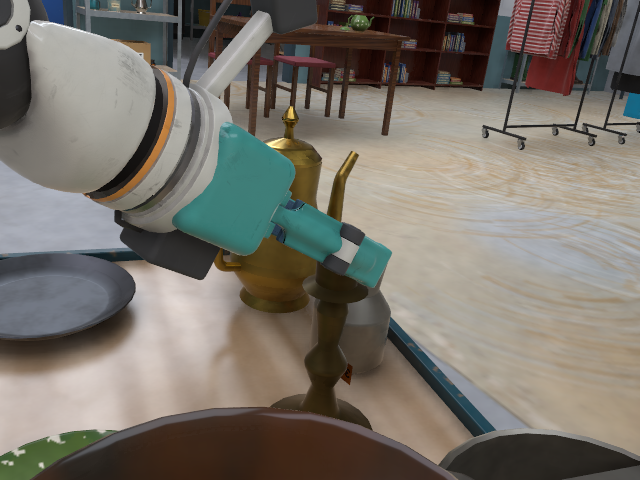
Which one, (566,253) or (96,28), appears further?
(96,28)

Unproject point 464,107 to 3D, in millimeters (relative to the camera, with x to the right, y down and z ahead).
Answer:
(1621, -1486, 6651)

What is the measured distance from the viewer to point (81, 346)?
50.7 centimetres

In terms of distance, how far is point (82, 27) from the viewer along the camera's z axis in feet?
18.329

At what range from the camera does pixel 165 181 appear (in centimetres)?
24.3

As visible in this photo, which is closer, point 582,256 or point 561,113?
point 582,256

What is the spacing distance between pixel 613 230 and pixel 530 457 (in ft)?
10.354

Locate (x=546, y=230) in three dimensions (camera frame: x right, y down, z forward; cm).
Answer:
(114.3, -4.8, 299.2)

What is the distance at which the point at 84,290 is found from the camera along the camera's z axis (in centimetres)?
58.6

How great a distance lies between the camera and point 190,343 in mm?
529

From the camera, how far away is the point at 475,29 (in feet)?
26.675

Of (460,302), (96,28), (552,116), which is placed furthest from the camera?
(552,116)

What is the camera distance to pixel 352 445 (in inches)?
5.62

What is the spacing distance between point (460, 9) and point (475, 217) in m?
5.728

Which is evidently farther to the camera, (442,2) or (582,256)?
(442,2)

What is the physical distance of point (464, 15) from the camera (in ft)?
25.133

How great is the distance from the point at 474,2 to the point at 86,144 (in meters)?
8.624

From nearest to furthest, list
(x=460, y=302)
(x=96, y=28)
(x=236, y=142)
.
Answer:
(x=236, y=142) < (x=460, y=302) < (x=96, y=28)

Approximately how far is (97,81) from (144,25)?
6.257 metres

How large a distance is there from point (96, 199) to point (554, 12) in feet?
16.036

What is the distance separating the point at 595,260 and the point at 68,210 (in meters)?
2.342

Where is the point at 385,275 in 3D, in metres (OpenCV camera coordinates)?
(0.253, 0.137, 2.288)

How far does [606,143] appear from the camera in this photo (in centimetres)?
549.1
